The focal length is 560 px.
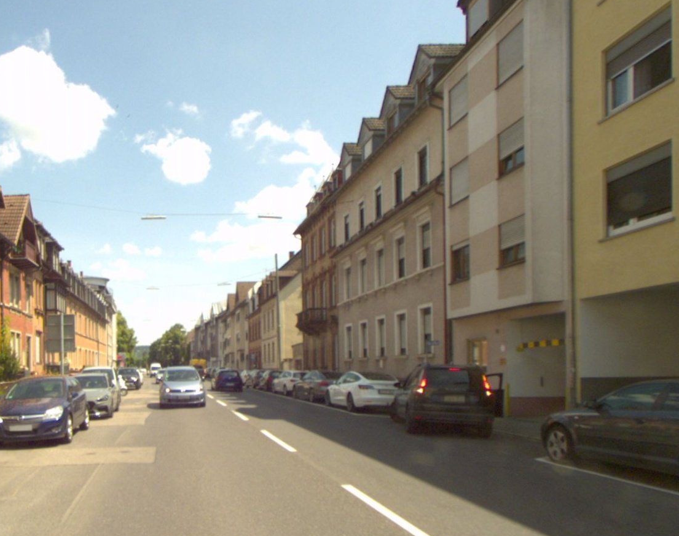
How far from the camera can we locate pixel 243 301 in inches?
2795

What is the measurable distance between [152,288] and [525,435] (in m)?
41.6

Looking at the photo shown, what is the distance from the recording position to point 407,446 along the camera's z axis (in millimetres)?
12180

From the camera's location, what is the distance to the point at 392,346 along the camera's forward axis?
27196 mm

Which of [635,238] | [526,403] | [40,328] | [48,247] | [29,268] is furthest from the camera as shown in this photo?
[48,247]

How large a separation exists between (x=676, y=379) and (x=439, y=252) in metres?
8.85

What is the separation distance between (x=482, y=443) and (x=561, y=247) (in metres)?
6.03

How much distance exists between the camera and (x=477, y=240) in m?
19.9

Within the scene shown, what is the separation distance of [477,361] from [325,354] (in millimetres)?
18444

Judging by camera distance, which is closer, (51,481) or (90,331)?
(51,481)

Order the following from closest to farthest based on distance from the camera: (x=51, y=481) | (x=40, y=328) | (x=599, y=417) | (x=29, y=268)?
(x=51, y=481)
(x=599, y=417)
(x=29, y=268)
(x=40, y=328)

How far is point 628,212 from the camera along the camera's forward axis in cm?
1543

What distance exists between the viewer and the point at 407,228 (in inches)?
1037

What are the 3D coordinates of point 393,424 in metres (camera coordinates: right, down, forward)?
(1.43, 4.53, 16.91)

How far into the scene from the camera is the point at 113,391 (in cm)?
1707

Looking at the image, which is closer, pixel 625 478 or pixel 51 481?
pixel 51 481

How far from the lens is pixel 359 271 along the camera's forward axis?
31.9m

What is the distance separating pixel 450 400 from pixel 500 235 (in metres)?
7.07

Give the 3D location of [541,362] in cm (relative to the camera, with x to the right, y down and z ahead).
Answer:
(561, 297, 1904)

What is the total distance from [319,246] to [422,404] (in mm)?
27536

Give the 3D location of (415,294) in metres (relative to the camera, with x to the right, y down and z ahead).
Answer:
(2.74, 1.19, 25.27)

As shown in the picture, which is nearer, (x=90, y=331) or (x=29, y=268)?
(x=29, y=268)

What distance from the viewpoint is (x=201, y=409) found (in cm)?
2048
